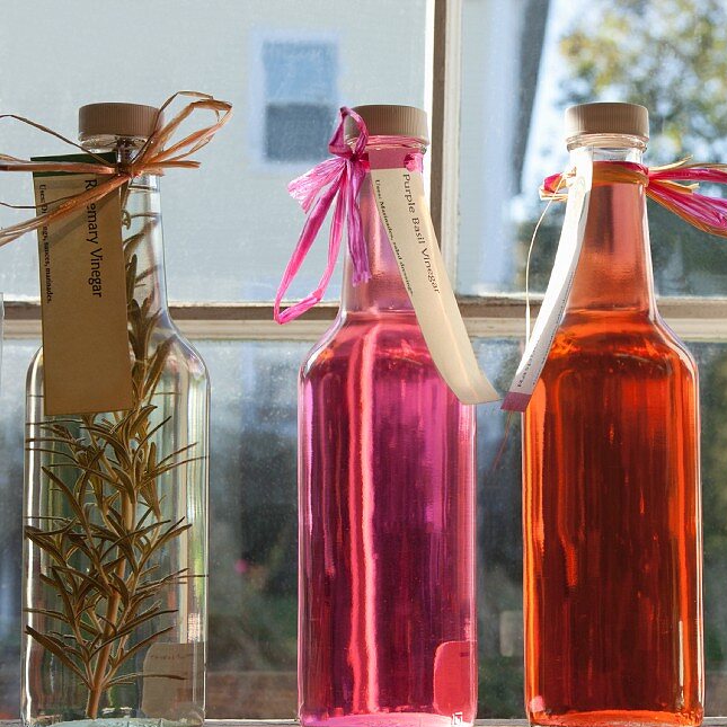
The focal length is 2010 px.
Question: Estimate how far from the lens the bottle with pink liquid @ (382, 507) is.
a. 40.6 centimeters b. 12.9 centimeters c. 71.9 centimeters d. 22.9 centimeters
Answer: c

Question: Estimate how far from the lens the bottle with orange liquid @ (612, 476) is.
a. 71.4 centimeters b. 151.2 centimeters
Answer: a

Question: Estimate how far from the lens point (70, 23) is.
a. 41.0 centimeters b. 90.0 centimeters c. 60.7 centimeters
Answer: b

